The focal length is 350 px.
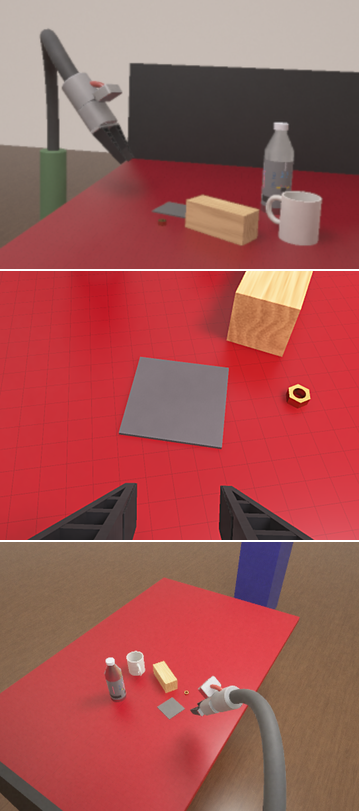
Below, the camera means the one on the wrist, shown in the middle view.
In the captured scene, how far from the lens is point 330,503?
0.238m

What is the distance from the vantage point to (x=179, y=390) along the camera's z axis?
0.937 feet

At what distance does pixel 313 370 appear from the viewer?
0.998 ft

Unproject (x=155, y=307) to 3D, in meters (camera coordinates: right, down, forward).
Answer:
(-0.024, -0.097, 0.346)

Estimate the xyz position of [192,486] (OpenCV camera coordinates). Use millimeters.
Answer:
(9, 56, 242)

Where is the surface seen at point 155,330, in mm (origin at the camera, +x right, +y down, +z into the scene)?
(-23, -71, 328)

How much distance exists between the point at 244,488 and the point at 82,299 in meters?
0.243

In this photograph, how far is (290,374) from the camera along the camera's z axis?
0.989 ft

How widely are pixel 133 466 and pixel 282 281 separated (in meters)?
0.189

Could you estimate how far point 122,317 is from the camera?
13.27 inches

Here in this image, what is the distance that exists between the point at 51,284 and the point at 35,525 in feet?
0.819

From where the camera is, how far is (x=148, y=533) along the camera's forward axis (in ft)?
0.733

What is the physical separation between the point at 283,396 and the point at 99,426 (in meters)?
0.150

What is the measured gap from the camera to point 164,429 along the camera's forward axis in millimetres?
264

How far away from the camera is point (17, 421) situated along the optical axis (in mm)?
268

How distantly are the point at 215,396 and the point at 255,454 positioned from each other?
0.057 m

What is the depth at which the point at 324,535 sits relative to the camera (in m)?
0.226
